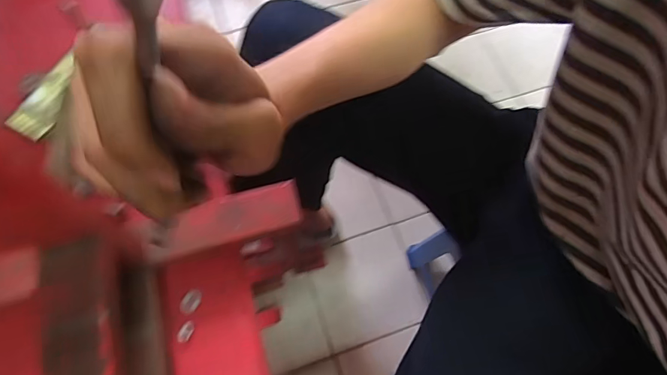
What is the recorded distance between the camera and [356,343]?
0.813 metres

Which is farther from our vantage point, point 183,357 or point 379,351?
point 379,351

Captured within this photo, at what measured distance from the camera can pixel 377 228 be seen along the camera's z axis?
913 millimetres

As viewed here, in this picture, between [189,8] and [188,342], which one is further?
[189,8]

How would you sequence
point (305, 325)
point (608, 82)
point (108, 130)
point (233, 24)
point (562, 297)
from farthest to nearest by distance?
point (233, 24) > point (305, 325) > point (562, 297) > point (608, 82) > point (108, 130)

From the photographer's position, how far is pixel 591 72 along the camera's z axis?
316mm

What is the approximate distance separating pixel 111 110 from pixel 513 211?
0.500 meters

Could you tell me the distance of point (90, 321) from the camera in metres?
0.252

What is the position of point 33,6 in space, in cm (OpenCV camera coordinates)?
(-33.5, -20.1, 49.5)

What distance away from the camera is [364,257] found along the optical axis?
2.929ft

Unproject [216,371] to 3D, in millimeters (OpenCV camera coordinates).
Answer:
(-93, 145, 346)

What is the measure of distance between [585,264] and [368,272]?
503 mm

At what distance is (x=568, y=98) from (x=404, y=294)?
0.592m

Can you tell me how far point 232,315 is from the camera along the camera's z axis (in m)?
0.367

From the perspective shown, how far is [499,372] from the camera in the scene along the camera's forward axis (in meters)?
0.386

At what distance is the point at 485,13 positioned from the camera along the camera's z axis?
0.338 meters

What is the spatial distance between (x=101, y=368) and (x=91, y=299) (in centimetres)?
4.1

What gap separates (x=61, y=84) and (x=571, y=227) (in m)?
0.514

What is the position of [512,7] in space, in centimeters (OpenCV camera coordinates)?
(13.3, -13.4, 32.7)

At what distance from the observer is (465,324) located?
424mm

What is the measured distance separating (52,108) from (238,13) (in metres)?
0.843

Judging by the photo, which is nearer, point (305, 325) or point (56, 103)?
point (56, 103)

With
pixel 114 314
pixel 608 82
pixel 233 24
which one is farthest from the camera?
pixel 233 24
